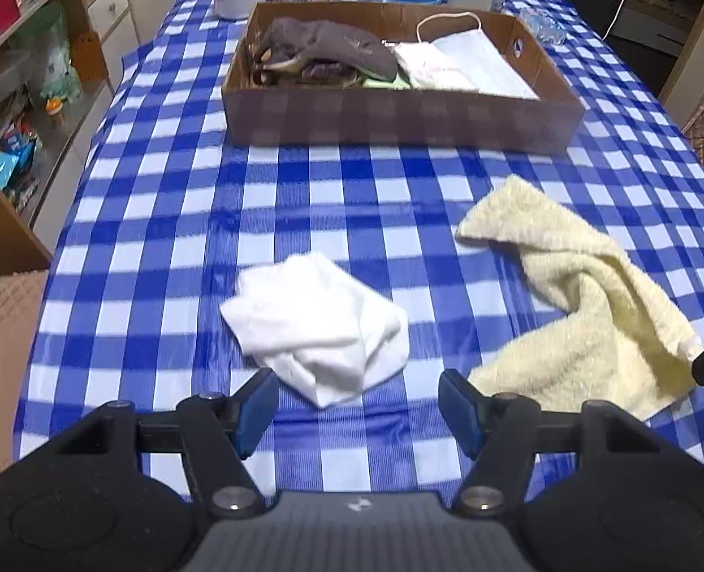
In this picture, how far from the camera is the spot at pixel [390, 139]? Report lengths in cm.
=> 37.4
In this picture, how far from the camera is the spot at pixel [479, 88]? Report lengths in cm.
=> 39.3
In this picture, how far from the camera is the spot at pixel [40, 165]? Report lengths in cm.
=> 77.0
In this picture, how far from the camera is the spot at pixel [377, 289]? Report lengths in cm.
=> 30.2
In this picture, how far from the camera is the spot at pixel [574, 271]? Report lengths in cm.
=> 27.9
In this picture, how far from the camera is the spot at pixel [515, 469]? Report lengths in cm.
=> 6.8
